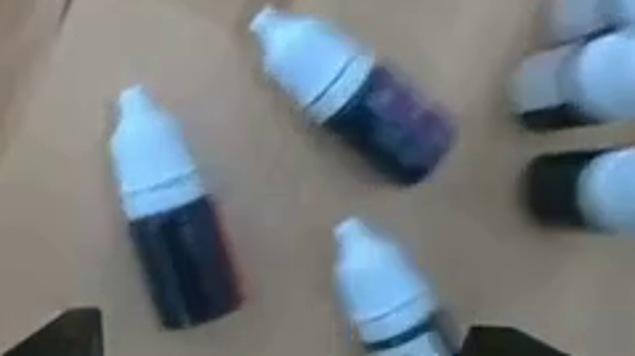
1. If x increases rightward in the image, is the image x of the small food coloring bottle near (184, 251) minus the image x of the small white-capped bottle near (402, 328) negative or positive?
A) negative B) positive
A)
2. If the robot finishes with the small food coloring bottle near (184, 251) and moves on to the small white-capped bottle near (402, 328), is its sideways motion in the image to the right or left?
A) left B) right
B)
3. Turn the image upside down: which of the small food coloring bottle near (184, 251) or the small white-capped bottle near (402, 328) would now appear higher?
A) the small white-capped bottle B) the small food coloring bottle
A)
